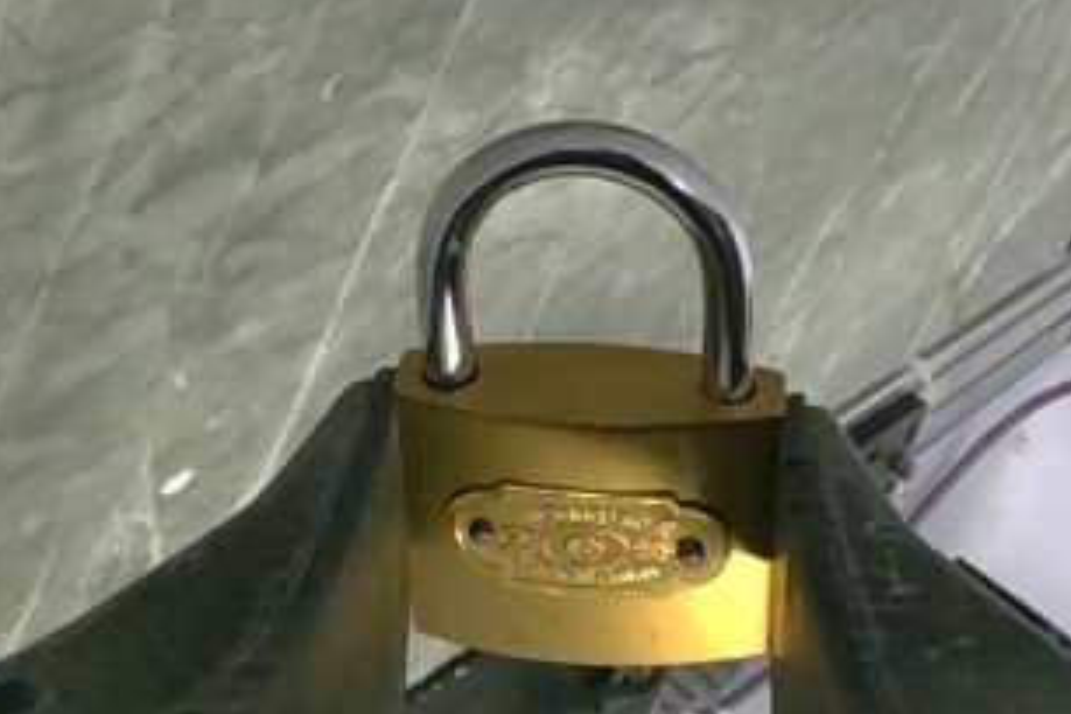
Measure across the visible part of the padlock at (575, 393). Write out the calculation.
True size ≈ 3.6 cm
Edges: (397, 393), (785, 393)
Size in pixels = 785 − 397 = 388 px
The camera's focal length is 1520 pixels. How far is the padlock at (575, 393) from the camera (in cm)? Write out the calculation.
Depth = focal length × true size ÷ size in pixels = 1520 × 3.6 ÷ 388 = 14.1 cm
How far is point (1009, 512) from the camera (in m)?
0.903
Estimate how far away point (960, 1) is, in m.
0.506
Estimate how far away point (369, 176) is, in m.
0.323
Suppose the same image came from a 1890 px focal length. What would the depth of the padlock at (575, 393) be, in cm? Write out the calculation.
Depth = focal length × true size ÷ size in pixels = 1890 × 3.6 ÷ 388 = 17.5 cm
